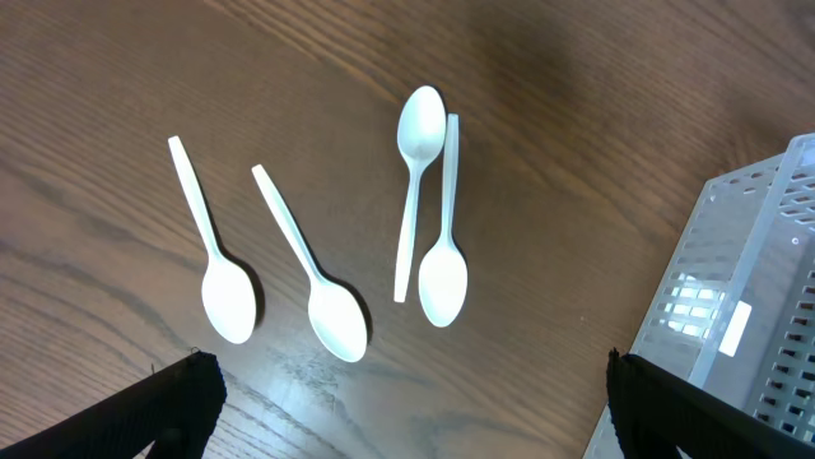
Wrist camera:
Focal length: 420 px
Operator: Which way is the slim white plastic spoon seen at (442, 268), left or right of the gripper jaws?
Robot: Right.
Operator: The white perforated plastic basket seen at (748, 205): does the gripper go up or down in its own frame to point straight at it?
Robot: The gripper should go down.
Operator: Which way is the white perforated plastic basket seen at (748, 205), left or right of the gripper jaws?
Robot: Right.
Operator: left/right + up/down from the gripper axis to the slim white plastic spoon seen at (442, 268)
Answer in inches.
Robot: It's 1.0 inches right and 3.7 inches down in the gripper's frame.
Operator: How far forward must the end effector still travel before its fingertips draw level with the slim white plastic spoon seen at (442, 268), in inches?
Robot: Estimated 8.0 inches.
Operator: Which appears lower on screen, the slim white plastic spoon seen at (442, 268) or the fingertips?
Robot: The fingertips are lower in the 2D image.
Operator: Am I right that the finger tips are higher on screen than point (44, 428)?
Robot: Yes.
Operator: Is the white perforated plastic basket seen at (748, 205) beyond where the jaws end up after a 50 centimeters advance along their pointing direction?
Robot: no
